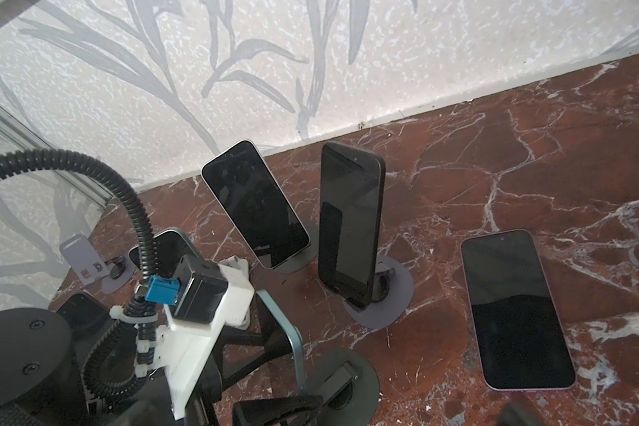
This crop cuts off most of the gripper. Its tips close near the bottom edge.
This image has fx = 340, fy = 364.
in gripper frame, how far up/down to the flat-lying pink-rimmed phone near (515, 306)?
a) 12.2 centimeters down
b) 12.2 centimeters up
a) 12.2 centimeters down

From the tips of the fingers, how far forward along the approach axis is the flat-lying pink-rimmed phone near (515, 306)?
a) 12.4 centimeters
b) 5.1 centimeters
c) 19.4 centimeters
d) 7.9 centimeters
c) 19.4 centimeters

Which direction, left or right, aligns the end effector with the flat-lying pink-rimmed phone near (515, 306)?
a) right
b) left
a) right

